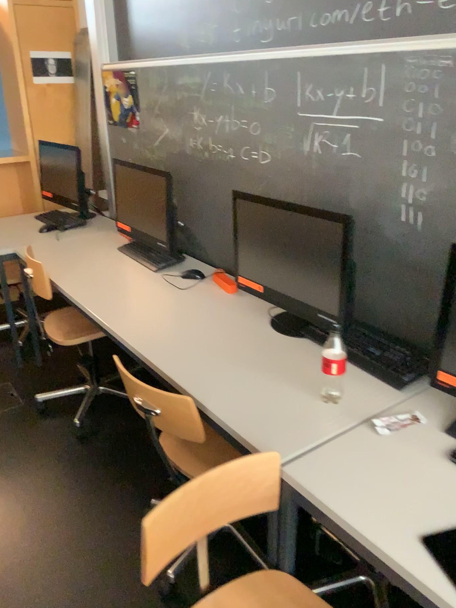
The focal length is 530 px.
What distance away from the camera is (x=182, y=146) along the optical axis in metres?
2.60

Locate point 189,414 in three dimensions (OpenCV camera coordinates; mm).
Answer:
(-111, 323, 1536)

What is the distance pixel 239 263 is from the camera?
2060 millimetres

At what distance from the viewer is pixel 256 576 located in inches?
51.4

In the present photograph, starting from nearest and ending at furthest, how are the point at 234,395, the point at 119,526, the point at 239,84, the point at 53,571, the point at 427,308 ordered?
the point at 234,395, the point at 427,308, the point at 53,571, the point at 119,526, the point at 239,84

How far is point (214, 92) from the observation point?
2283mm

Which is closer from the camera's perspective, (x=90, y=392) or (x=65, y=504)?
(x=65, y=504)

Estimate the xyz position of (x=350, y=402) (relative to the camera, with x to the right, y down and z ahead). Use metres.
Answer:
(0.34, 0.28, 1.48)

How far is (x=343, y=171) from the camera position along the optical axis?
1794 mm

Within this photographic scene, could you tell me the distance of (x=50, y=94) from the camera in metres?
3.84

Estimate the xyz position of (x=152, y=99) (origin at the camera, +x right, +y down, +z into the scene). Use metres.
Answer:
(-0.39, -1.06, 2.73)

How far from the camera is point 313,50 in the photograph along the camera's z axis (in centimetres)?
178

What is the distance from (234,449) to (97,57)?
9.88 ft

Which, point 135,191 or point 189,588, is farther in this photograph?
point 135,191

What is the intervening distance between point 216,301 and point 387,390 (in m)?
0.84

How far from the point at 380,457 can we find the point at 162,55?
7.62 feet

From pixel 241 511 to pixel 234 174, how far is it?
1.50 meters

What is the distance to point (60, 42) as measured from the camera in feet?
12.2

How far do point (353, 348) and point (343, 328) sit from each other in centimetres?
11

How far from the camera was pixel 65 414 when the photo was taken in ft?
8.80

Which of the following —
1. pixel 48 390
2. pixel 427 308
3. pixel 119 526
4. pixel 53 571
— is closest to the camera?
pixel 427 308

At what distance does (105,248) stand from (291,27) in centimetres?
146

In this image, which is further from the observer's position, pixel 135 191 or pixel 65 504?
pixel 135 191
